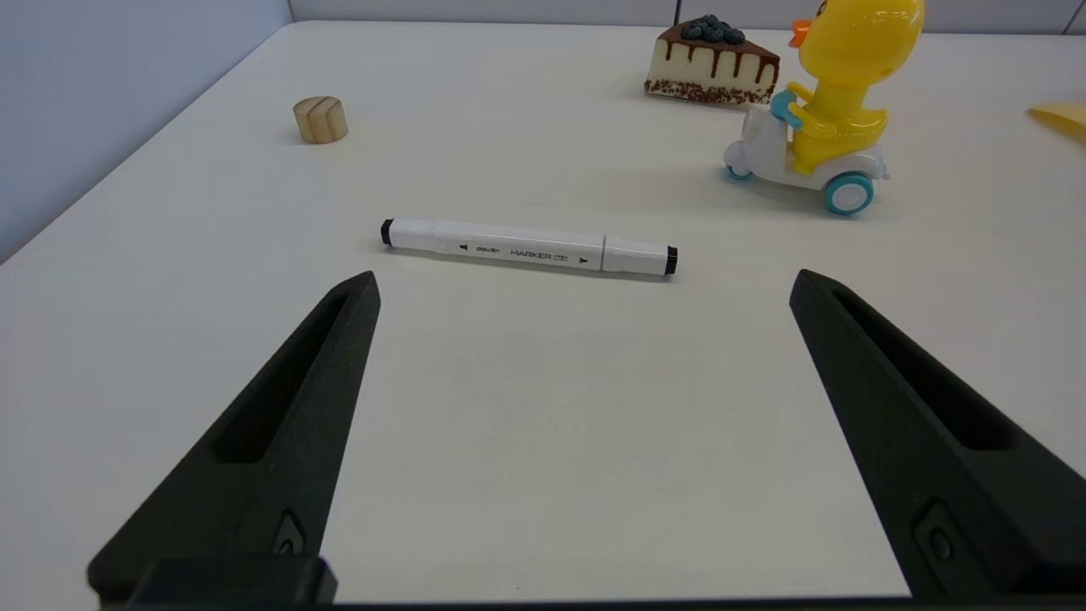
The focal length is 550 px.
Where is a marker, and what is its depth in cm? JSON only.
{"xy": [526, 247], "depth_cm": 28.0}
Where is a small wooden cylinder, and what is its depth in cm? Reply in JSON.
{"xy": [321, 120], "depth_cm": 37.0}
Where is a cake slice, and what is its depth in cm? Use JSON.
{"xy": [712, 61], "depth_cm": 40.4}
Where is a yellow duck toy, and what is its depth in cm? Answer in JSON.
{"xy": [827, 120], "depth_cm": 29.4}
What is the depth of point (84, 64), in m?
0.35
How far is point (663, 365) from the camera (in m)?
0.23
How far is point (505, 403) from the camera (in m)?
0.22
